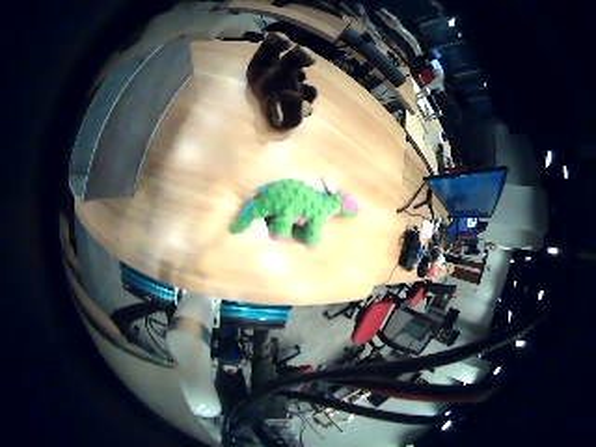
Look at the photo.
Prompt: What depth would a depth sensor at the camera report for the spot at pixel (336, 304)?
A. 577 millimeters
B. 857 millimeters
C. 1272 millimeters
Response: C.

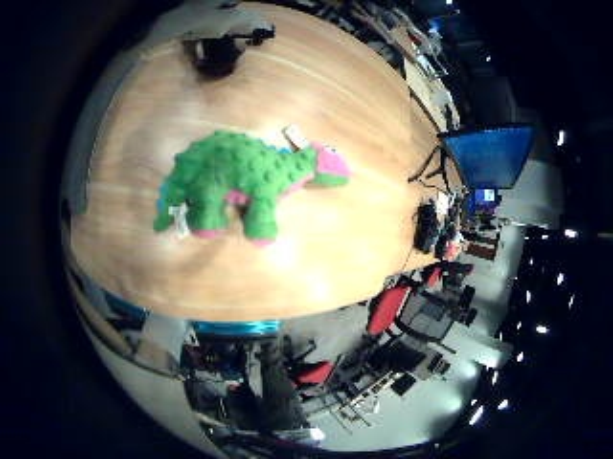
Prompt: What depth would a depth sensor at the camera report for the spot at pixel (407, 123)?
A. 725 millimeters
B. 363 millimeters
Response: B.

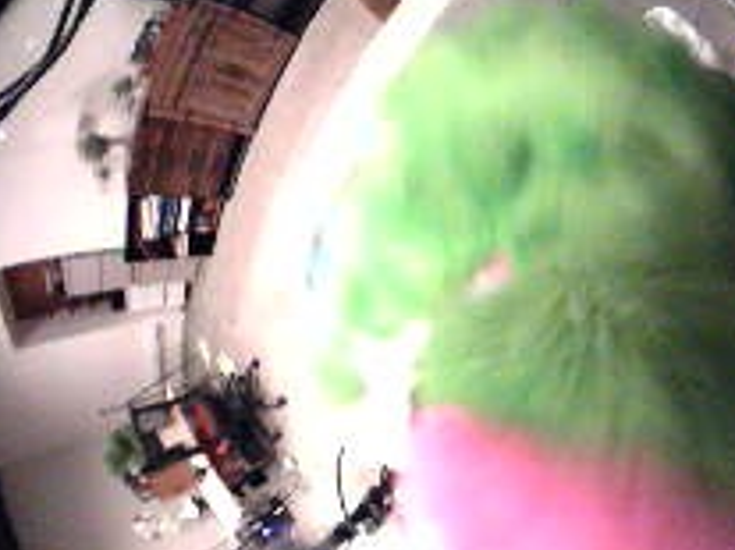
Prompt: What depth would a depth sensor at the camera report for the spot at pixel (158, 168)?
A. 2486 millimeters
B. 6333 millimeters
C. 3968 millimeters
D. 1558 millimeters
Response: D.

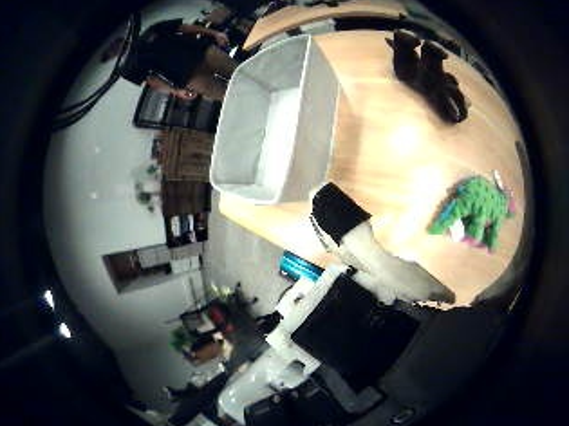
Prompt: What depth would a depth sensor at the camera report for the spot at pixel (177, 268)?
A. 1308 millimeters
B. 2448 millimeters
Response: B.

